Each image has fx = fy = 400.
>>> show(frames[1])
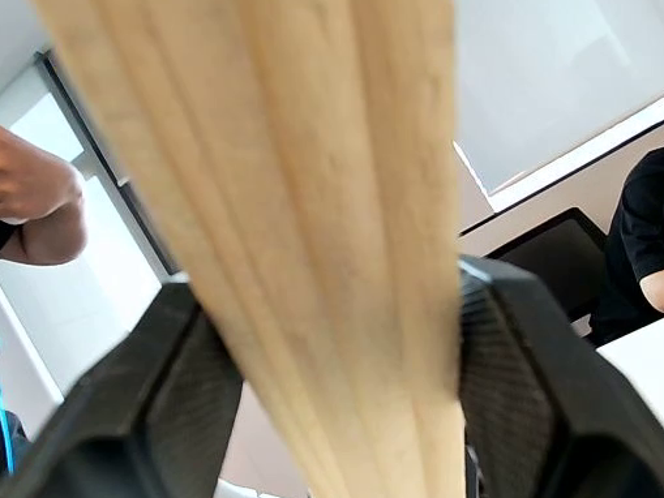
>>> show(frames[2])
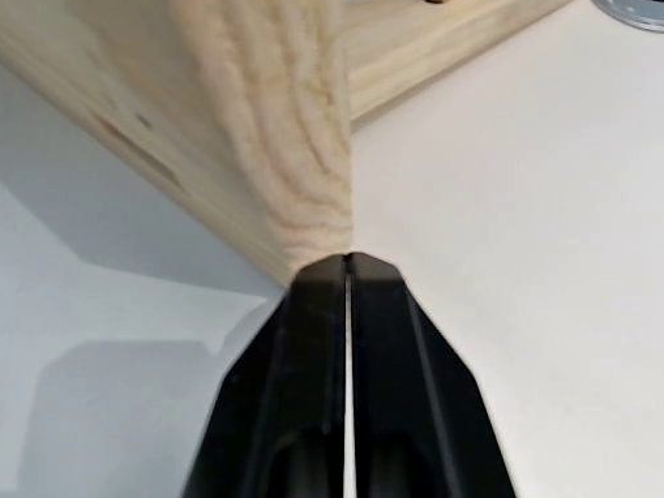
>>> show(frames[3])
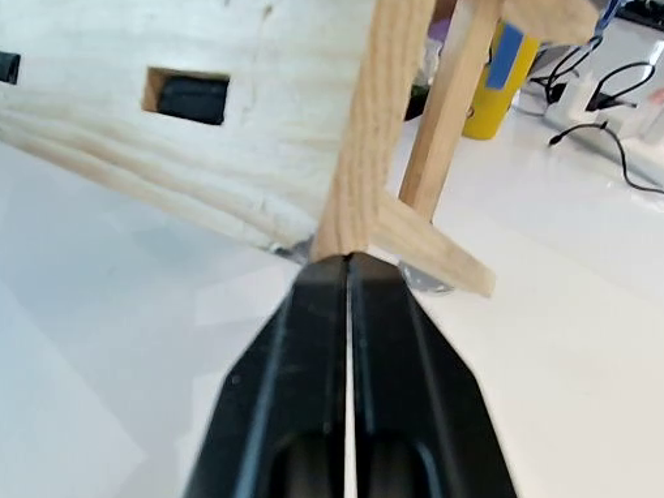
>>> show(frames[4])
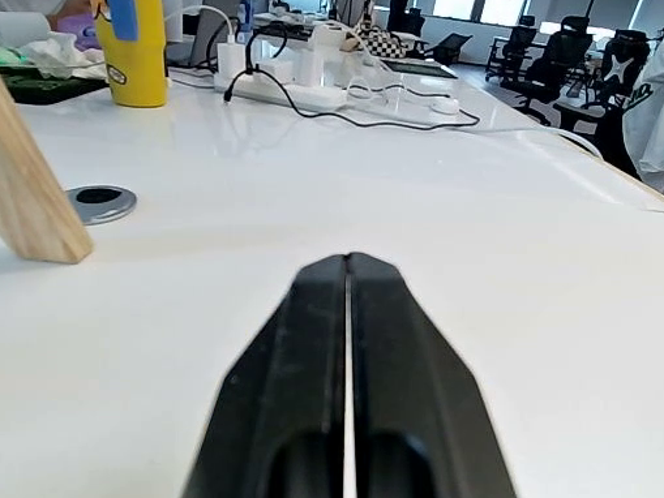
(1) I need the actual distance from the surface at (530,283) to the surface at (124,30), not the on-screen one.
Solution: 20.5 inches
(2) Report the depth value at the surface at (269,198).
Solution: 13.1 inches
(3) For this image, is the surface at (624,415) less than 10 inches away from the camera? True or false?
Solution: True
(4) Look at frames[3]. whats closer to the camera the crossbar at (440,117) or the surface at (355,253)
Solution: The surface at (355,253)
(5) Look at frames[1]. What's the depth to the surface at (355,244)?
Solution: 2.3 inches
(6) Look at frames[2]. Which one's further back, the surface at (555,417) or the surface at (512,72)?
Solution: The surface at (512,72)
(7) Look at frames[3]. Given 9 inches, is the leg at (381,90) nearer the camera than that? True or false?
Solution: True
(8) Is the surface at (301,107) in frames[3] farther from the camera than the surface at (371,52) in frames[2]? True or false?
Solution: False
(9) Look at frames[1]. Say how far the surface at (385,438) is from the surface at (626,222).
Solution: 38.4 inches
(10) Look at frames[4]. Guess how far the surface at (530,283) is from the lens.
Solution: 10.3 inches
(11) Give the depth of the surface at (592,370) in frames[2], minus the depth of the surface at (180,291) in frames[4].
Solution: -4.0 inches
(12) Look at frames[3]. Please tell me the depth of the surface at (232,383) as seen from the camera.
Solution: 2.5 inches
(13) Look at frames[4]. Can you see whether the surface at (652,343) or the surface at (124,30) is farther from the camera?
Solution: The surface at (124,30)
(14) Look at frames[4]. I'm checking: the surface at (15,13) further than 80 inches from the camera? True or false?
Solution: False
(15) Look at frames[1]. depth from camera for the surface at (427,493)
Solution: 3.9 inches
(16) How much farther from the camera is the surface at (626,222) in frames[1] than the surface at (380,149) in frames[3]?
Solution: 28.8 inches
